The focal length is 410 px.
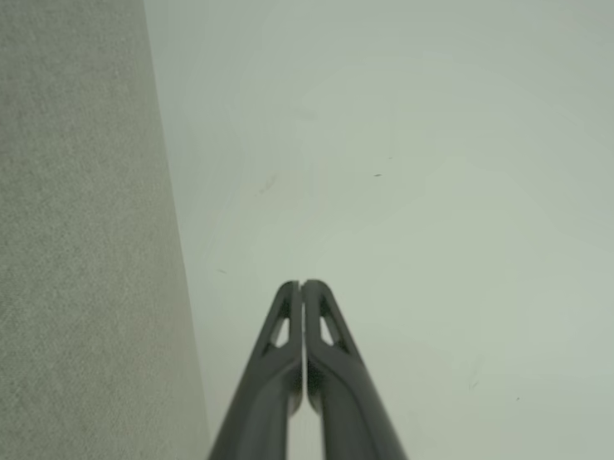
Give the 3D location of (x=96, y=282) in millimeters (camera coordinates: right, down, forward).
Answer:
(-120, 30, 225)

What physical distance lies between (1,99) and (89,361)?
13.7 centimetres

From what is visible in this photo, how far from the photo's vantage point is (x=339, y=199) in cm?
63.8

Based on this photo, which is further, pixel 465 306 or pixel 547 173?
pixel 465 306

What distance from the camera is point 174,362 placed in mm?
358

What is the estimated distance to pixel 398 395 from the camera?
83.0 centimetres

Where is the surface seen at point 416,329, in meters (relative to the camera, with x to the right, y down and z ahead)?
(0.208, 0.188, 0.759)

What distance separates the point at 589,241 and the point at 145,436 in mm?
724

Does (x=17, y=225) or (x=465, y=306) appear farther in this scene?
(x=465, y=306)

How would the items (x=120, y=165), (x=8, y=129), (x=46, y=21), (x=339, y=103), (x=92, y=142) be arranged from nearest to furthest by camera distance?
(x=8, y=129) < (x=46, y=21) < (x=92, y=142) < (x=120, y=165) < (x=339, y=103)

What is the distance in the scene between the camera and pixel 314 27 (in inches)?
20.94

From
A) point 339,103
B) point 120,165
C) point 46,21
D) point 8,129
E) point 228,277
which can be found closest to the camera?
point 8,129

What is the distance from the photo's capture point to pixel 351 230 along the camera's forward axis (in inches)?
26.11

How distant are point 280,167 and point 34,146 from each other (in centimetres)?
44.4

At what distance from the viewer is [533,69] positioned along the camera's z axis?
1.848 feet

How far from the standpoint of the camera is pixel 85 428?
20.8 cm

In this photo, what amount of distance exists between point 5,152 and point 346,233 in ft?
1.769

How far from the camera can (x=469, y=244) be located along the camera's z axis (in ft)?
2.243

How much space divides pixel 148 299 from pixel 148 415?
8.8cm

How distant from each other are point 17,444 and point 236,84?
1.611 ft

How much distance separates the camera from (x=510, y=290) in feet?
2.376

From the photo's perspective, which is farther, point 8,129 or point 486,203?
point 486,203

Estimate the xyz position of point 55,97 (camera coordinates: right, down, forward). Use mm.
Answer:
(-121, -64, 193)
